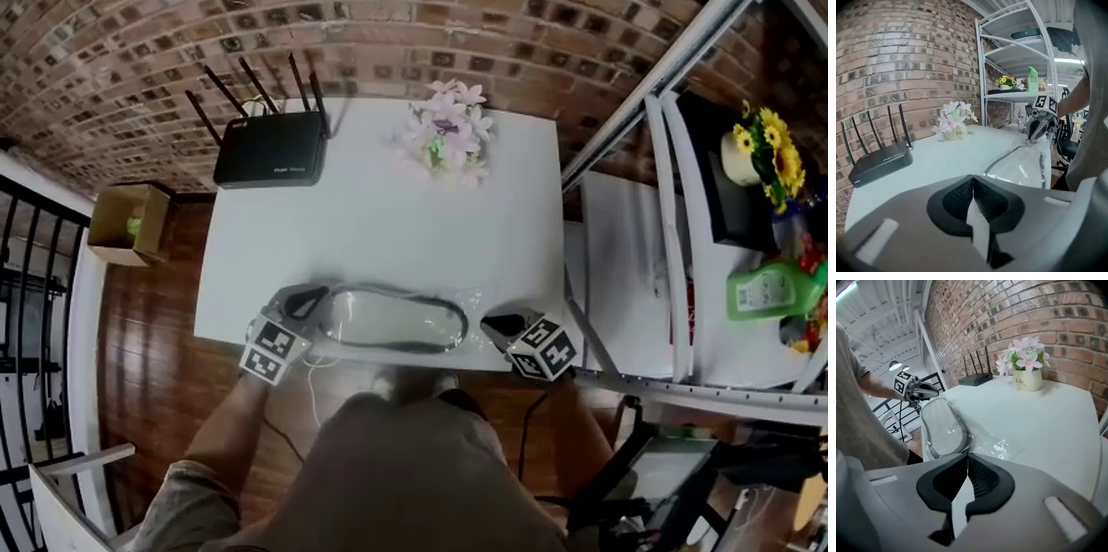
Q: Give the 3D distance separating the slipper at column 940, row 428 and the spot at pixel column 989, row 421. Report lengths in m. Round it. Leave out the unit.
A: 0.15
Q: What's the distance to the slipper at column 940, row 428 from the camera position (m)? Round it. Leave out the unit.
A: 0.24
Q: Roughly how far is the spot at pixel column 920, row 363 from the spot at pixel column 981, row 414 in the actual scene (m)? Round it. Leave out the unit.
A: 5.37
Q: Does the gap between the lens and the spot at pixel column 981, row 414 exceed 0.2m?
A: Yes
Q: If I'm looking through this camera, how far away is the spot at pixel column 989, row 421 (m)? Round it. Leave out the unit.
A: 0.21
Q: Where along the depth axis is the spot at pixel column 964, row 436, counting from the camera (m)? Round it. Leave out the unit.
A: 0.19
